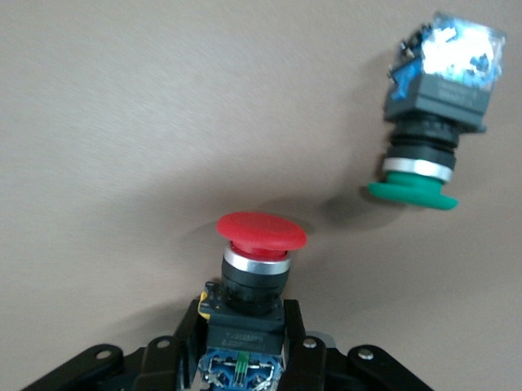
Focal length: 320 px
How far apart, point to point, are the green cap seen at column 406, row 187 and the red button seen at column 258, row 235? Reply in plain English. The red button seen at column 258, row 235 lies at a distance from the green cap seen at column 406, row 187 of about 0.067 m.
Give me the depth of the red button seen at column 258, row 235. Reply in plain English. In this image, the depth of the red button seen at column 258, row 235 is roughly 0.129 m.
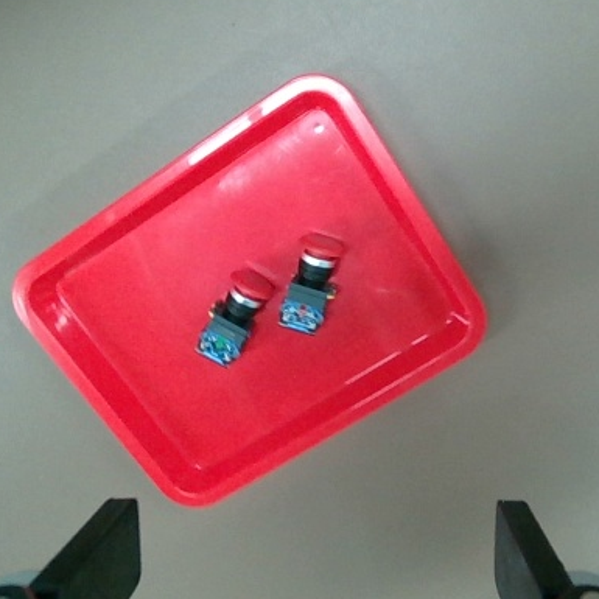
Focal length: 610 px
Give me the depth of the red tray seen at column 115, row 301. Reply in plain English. In this image, the depth of the red tray seen at column 115, row 301 is roughly 0.525 m.
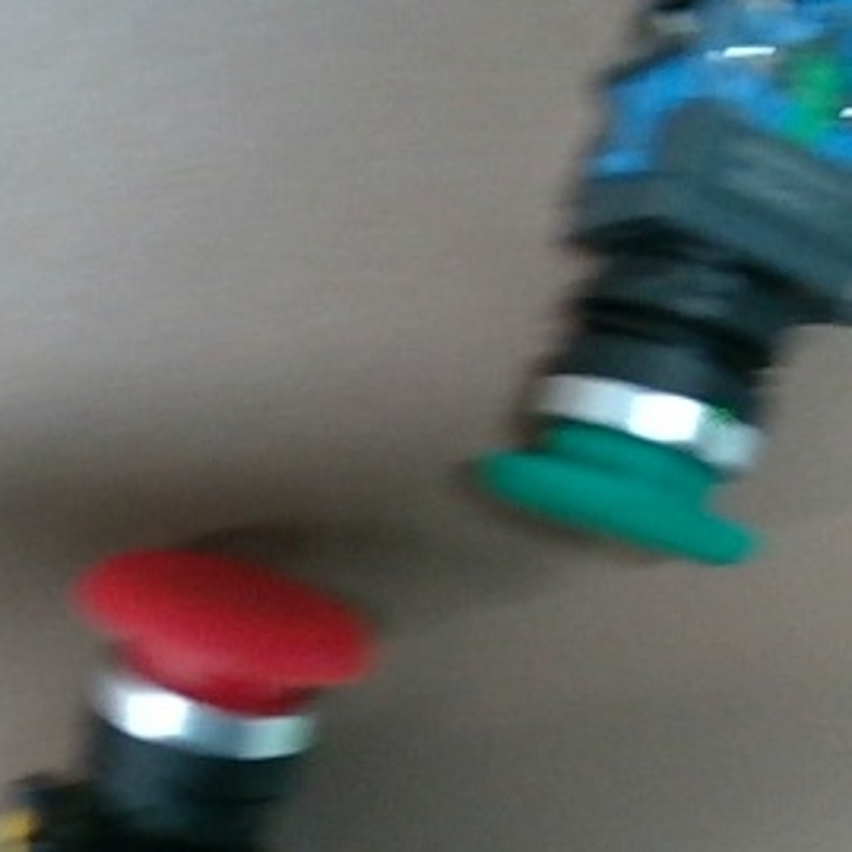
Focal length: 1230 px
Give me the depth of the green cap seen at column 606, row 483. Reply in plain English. In this image, the depth of the green cap seen at column 606, row 483 is roughly 0.159 m.
